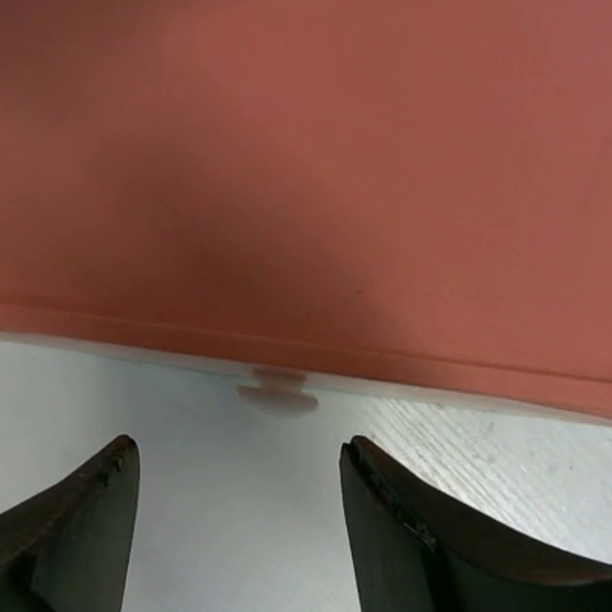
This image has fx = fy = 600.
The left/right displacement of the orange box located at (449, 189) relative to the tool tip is 4.5 cm right.
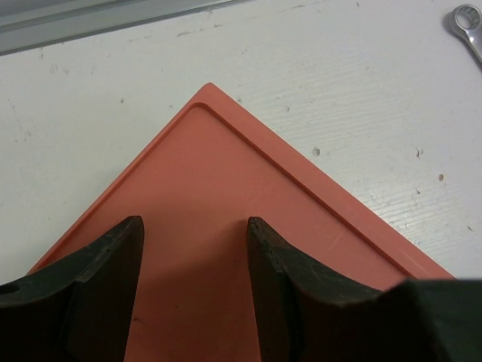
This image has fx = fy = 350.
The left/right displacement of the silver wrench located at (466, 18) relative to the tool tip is 25.2 cm right.
